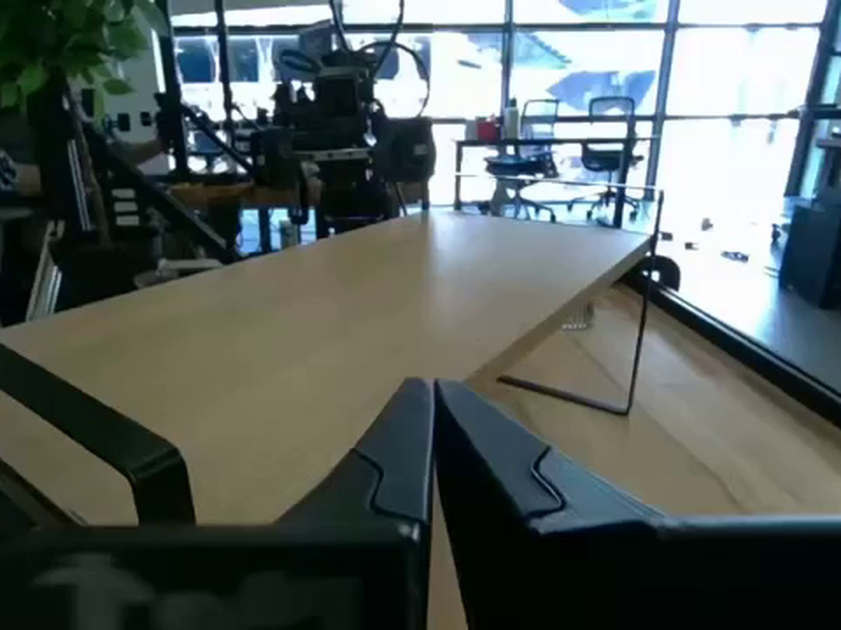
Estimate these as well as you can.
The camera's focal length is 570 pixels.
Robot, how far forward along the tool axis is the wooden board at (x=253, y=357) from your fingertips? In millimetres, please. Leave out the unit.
111
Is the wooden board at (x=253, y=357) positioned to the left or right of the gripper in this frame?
left
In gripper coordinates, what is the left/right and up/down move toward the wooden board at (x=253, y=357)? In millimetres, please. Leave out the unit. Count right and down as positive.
[-64, 39]
